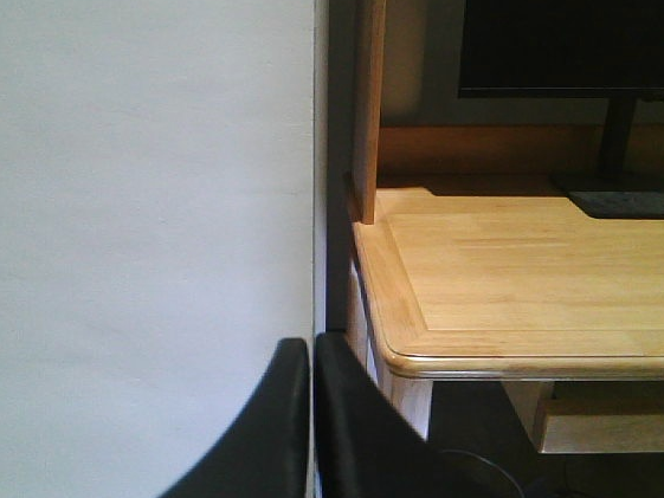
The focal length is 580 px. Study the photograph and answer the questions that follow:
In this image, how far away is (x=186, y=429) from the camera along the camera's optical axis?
904 mm

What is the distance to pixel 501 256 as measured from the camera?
2.265 ft

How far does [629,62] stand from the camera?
796mm

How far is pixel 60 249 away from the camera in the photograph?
30.33 inches

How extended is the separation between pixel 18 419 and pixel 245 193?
501 mm

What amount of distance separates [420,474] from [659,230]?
0.81m

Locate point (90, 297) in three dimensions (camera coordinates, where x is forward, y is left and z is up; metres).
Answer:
(0.802, 0.332, -0.067)

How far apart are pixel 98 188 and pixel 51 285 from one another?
161mm

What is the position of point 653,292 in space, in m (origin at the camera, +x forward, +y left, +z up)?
(0.618, -0.326, -0.044)

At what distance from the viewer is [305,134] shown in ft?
2.37

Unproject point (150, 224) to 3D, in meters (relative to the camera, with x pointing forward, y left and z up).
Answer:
(0.764, 0.238, 0.033)

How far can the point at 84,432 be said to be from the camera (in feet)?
2.93

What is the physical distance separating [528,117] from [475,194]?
207mm

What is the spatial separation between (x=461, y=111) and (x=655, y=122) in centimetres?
31.2

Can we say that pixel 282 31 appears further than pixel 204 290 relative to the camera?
No

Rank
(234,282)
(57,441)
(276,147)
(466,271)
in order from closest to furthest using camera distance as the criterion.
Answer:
(466,271) < (276,147) < (234,282) < (57,441)

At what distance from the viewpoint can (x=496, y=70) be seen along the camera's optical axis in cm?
78.3

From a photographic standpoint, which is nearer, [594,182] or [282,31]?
[282,31]

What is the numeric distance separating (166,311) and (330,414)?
2.516 feet

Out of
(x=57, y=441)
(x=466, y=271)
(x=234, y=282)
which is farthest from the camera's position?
(x=57, y=441)

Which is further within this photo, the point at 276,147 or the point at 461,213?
the point at 461,213

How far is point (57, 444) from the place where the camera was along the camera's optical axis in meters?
0.90

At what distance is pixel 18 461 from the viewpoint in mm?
910
